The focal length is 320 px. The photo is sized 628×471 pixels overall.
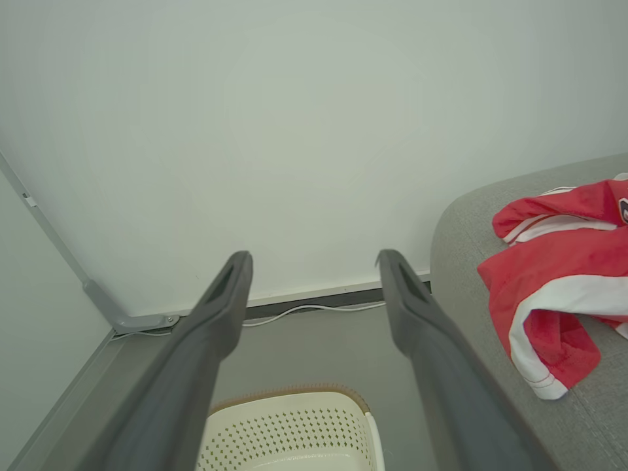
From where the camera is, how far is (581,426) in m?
0.211

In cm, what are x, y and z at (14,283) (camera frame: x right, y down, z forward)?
(-60.3, 9.7, 61.4)

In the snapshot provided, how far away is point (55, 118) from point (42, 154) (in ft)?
0.300

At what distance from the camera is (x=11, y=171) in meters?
0.644

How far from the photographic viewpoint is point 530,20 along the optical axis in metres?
0.474

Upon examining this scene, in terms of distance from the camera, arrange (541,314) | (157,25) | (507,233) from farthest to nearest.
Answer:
(157,25) > (507,233) > (541,314)

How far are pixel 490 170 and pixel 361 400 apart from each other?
458 millimetres

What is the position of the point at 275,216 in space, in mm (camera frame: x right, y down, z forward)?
(-82, -39, 682)

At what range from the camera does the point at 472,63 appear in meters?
0.511

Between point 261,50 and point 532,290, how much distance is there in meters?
0.510

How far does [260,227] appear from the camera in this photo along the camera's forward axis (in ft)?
2.292

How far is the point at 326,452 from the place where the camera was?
1.664ft

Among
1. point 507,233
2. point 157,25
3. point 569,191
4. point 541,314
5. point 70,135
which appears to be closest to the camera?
point 541,314

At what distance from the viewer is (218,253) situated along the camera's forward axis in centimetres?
73.8

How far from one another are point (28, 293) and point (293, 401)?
59.6cm

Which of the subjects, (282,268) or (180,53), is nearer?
(180,53)

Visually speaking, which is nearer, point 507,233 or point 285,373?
point 507,233

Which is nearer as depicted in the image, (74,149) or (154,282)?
(74,149)

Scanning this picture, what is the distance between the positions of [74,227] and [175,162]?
0.317m

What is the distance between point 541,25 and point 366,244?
1.515 ft

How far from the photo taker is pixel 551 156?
57.1cm

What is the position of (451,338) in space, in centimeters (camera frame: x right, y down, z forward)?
(3.2, 2.4, 7.6)

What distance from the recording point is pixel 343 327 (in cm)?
72.2
